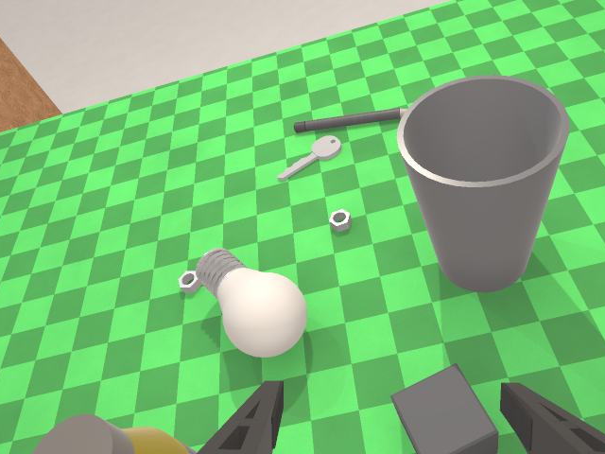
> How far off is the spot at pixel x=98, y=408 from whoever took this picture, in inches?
roughly 12.0in
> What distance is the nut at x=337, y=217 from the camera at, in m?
roughly 0.341m
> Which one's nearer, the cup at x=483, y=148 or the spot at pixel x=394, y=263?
the cup at x=483, y=148
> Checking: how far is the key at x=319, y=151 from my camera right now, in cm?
roughly 38.6cm
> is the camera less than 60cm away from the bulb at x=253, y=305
yes
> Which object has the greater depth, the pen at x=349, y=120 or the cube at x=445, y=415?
the pen
